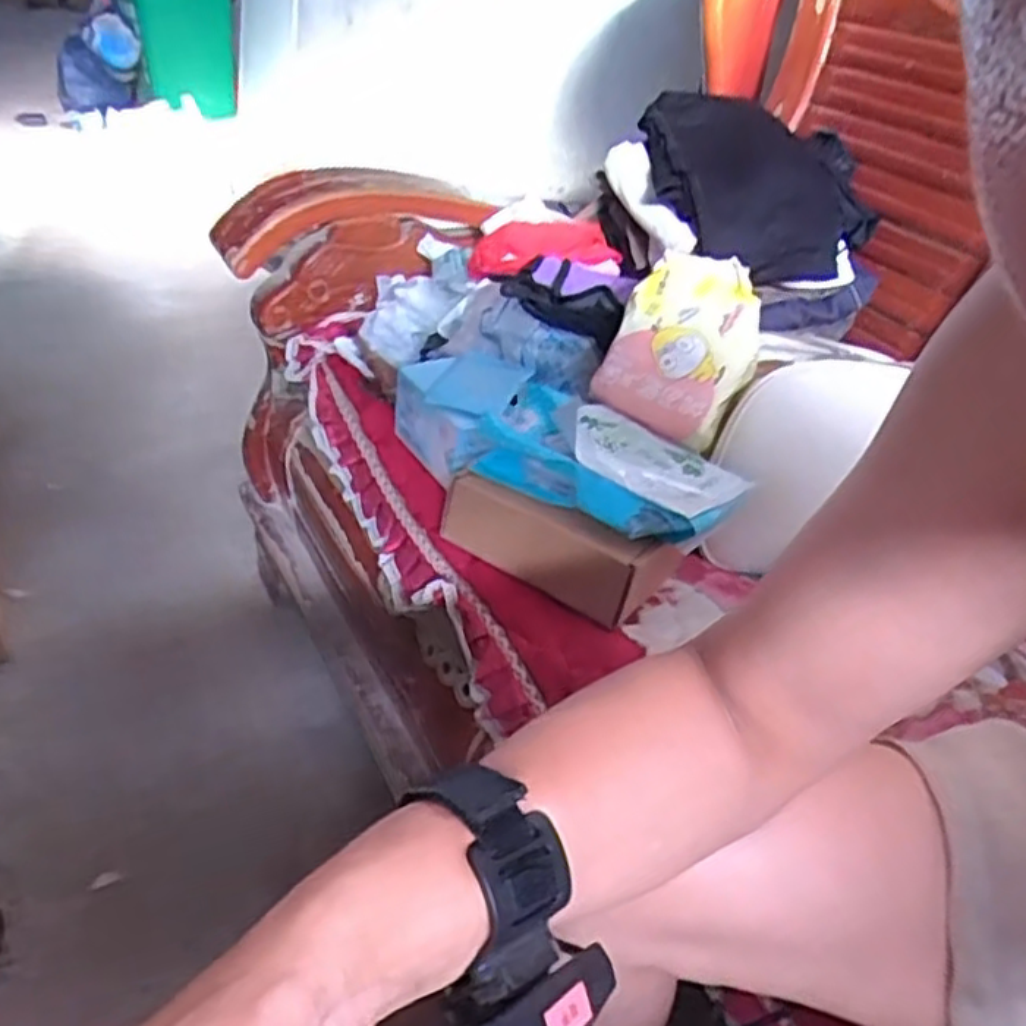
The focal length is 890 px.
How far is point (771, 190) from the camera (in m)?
0.960
